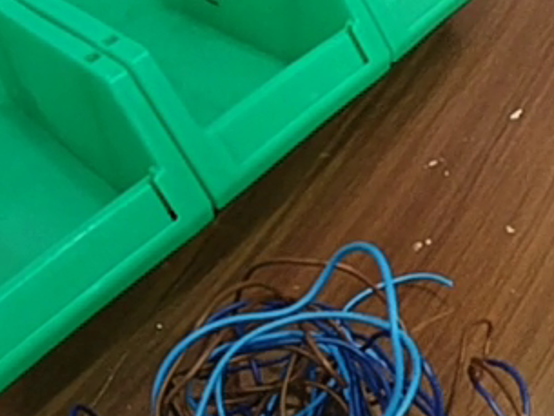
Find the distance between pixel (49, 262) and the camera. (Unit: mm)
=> 203 mm from the camera.
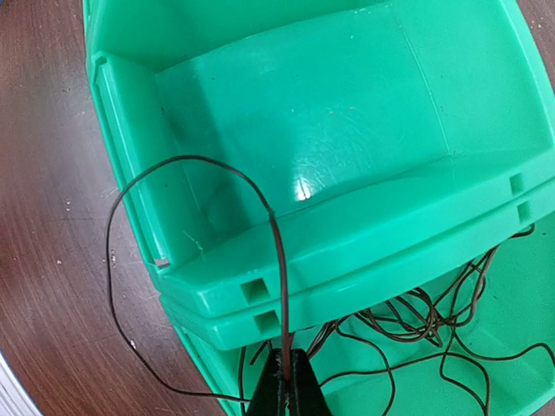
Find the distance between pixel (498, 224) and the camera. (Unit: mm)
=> 73 mm from the camera.
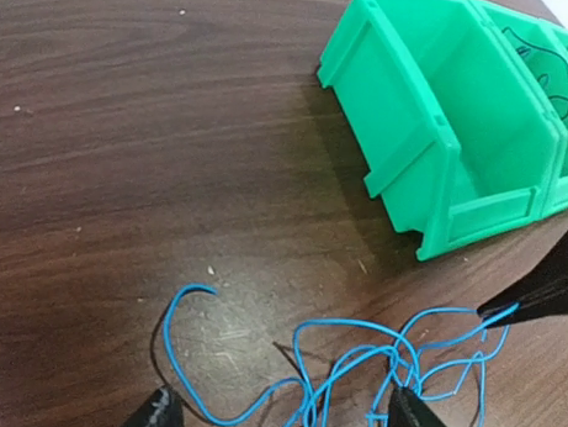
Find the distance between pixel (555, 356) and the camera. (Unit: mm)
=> 257 mm from the camera.
